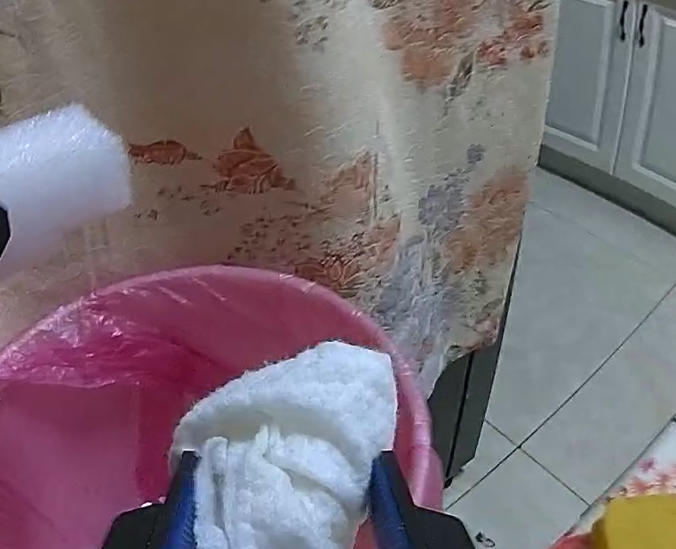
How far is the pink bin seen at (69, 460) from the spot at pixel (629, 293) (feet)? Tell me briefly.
approx 4.6 feet
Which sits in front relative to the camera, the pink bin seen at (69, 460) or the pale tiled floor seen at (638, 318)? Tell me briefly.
The pink bin is closest.
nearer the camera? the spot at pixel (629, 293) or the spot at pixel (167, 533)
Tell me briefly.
The closer one is the spot at pixel (167, 533).
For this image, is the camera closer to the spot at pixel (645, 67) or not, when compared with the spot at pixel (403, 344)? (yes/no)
no
